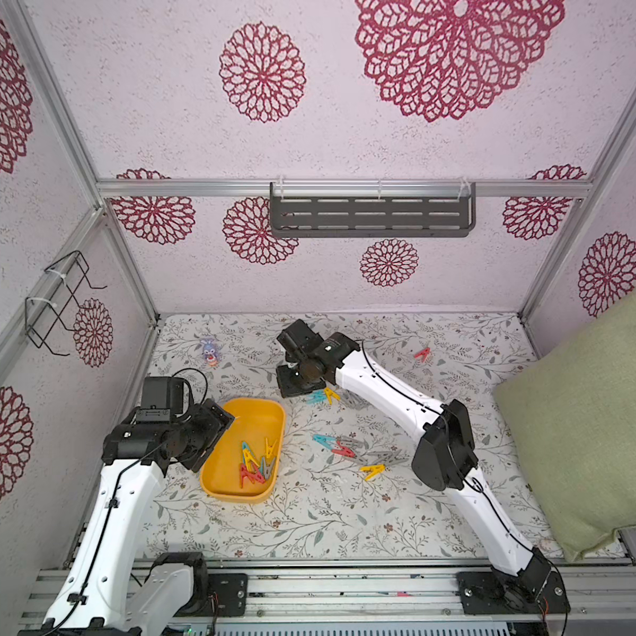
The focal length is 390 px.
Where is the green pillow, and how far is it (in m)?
(626, 415), 0.707 m
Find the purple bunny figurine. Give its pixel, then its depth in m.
(209, 353), 1.099 m
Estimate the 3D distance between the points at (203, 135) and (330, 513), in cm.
87.6
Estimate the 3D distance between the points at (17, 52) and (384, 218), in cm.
77.8
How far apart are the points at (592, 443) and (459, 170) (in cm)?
66.3
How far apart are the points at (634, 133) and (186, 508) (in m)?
1.257
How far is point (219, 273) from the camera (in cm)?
116.2
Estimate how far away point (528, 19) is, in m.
0.724
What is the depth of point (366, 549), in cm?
81.0
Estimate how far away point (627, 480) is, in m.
0.689
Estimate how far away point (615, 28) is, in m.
0.736
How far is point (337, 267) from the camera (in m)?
1.158
